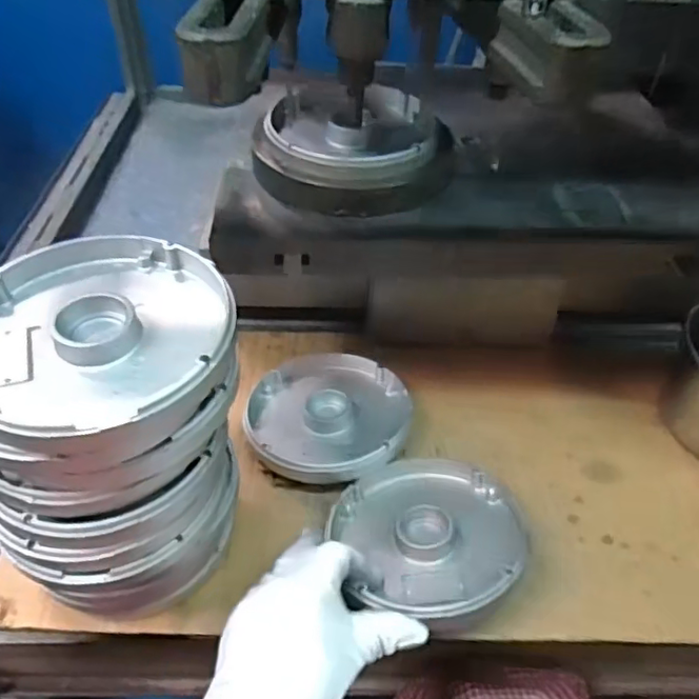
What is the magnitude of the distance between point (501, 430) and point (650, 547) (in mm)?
151

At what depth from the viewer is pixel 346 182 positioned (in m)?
0.491

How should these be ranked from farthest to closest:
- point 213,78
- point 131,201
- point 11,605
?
point 131,201, point 11,605, point 213,78

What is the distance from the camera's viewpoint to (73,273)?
0.363 meters

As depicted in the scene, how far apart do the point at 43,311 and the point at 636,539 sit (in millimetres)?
450

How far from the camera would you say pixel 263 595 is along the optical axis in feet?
1.236

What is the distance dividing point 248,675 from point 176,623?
10.2cm

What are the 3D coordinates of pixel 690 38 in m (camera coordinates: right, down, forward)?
(0.595, -0.544, 1.085)

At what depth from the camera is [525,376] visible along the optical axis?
2.056 ft

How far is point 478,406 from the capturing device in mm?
586

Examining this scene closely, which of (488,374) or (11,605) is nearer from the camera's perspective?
(11,605)

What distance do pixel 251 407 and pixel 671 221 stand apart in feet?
1.219

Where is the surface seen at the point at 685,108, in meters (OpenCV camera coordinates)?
(0.619, -0.443, 1.141)

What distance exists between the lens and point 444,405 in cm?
58.1

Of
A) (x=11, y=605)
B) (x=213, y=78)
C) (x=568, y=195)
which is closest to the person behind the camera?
(x=213, y=78)

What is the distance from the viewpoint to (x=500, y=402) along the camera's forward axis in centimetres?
59.4

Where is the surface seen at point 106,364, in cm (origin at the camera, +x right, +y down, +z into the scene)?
(-12.2, 0.8, 31.2)

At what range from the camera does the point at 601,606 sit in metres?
0.442

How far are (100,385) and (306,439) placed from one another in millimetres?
244

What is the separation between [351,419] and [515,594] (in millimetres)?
184

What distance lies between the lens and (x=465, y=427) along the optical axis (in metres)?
0.564

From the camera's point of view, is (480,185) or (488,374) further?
(488,374)

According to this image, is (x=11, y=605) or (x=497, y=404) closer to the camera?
(x=11, y=605)
